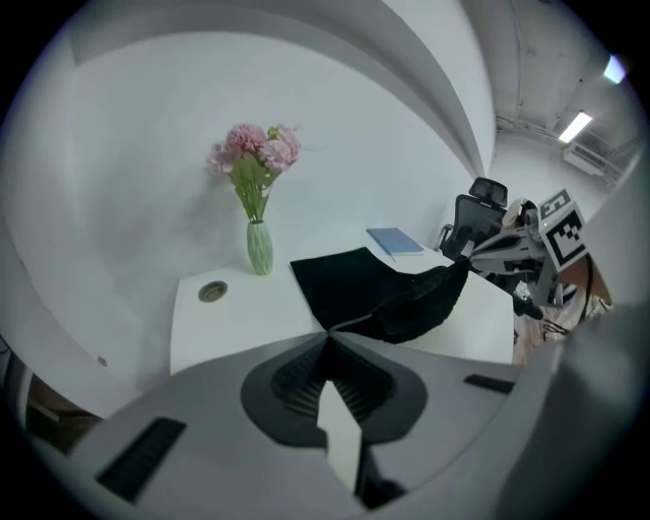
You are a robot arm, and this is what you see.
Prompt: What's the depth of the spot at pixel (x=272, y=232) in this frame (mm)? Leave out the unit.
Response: 403

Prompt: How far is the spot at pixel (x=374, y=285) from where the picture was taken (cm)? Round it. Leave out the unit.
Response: 35

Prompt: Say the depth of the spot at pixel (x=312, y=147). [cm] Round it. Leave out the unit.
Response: 35

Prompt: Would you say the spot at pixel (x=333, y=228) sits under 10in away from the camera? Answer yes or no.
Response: no

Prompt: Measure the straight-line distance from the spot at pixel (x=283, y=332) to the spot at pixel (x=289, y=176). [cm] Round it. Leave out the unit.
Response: 35

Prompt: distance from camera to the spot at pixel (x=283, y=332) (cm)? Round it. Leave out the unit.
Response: 24

